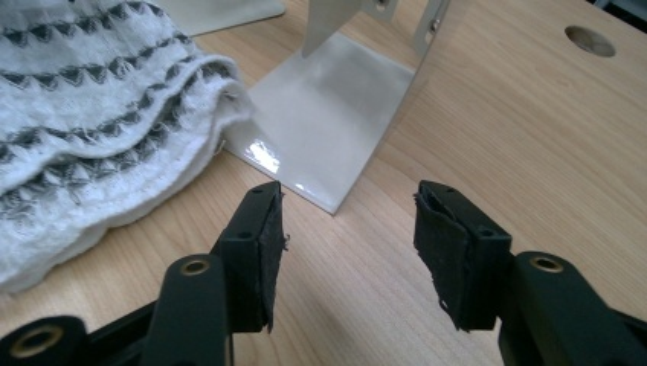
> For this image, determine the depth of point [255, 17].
239 mm
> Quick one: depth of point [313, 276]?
144 mm
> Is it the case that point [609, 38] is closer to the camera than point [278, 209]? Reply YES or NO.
NO
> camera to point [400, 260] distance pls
155 mm
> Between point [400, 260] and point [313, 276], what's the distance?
42 mm
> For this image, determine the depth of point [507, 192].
190 mm
